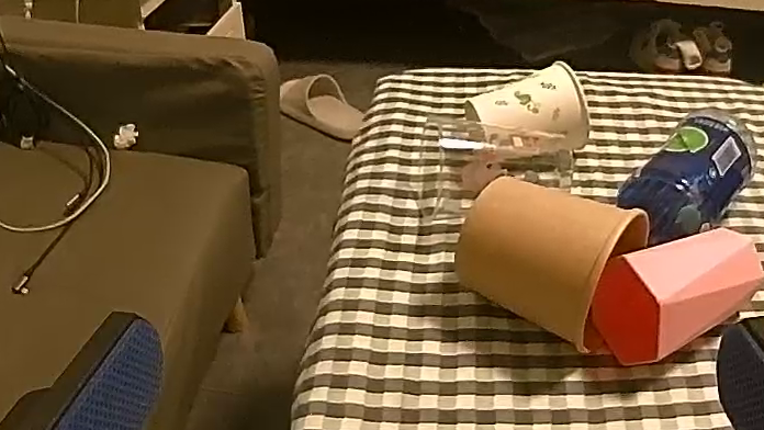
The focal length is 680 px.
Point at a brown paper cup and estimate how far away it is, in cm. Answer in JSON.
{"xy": [532, 250], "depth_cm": 35.0}
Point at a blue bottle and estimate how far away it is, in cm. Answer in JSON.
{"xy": [697, 171], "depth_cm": 41.5}
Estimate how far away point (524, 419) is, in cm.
33.3
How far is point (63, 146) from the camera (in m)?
0.887
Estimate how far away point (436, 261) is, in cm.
43.5
